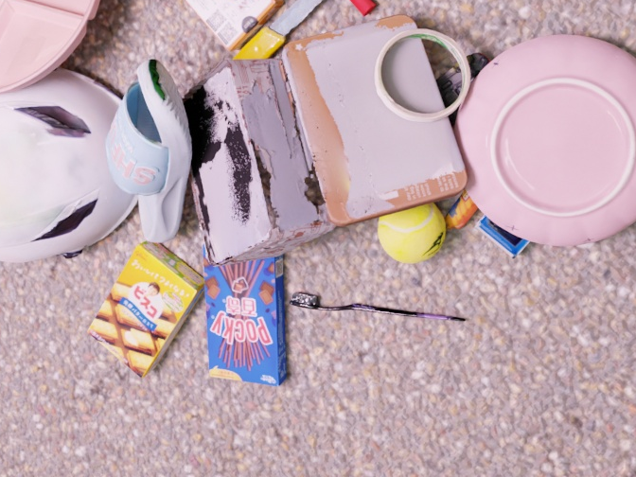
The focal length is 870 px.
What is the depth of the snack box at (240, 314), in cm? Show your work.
Endpoints: (246, 260), (249, 382)
True span: about 13.2 cm
Apparent span = sqrt((249 - 246)^2 + (382 - 260)^2) = 122 px
Distance = focal length * true span / apparent span = 870 * 13.2 / 122 = 94.1 cm
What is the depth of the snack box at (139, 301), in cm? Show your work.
Endpoints: (177, 255), (114, 355)
True span: about 13.4 cm
Apparent span = sqrt((177 - 114)^2 + (355 - 255)^2) = 118 px
Distance = focal length * true span / apparent span = 870 * 13.4 / 118 = 98.8 cm
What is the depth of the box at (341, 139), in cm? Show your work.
Endpoints: (192, 175), (443, 102)
True span: about 24.5 cm
Apparent span = sqrt((443 - 192)^2 + (175 - 102)^2) = 261 px
Distance = focal length * true span / apparent span = 870 * 24.5 / 261 = 81.7 cm
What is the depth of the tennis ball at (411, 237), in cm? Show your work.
Endpoints: (377, 232), (446, 232)
True span: about 6.7 cm
Apparent span = 446 - 377 = 69 px
Distance = focal length * true span / apparent span = 870 * 6.7 / 69 = 84.5 cm
